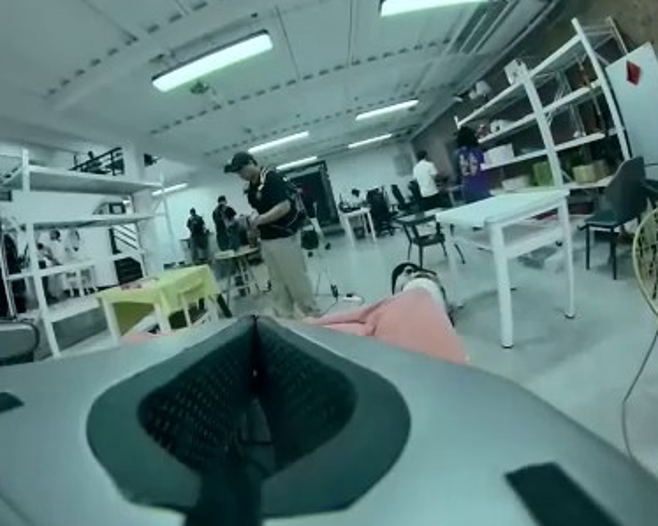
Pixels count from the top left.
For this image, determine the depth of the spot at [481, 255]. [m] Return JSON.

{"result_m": 3.37}

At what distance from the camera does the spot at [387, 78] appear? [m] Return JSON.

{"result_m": 3.94}

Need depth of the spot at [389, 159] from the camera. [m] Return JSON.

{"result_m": 5.75}

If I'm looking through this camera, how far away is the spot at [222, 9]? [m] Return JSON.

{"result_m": 1.38}

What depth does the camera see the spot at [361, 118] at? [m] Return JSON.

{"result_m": 4.71}

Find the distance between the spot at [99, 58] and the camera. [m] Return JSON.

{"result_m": 1.39}

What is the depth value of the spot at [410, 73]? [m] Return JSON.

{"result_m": 3.91}

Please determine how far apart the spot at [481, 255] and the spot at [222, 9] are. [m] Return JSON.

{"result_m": 3.89}

